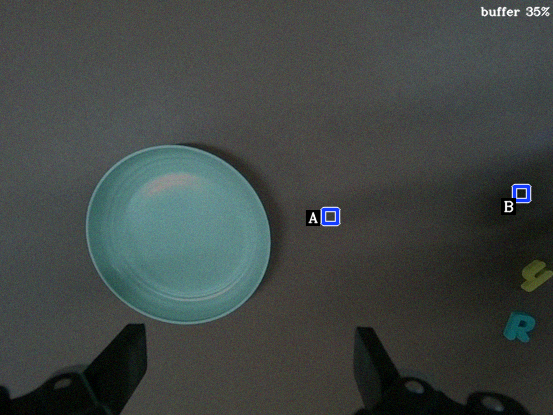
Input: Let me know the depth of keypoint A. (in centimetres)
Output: 38.9 cm.
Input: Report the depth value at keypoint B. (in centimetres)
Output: 37.7 cm.
